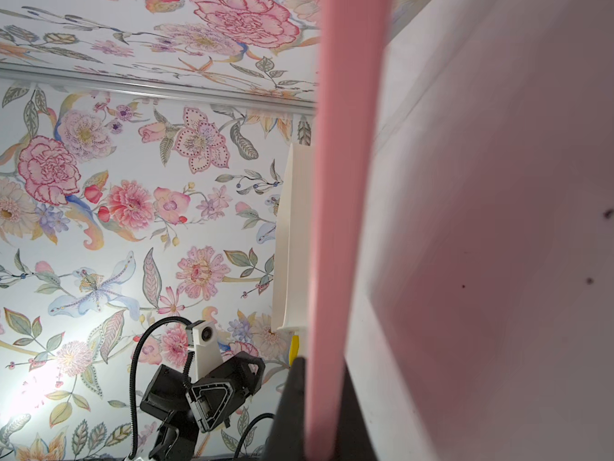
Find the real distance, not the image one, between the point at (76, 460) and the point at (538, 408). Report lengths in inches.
The distance is about 50.7 in.
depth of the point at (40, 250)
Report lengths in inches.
Depth: 33.1 in.
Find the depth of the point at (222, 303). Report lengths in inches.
The depth is 37.0 in.
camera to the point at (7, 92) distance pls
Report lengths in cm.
That's 75.2 cm.
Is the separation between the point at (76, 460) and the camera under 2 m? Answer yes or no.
Yes.
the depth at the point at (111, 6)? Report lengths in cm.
The depth is 36.3 cm.
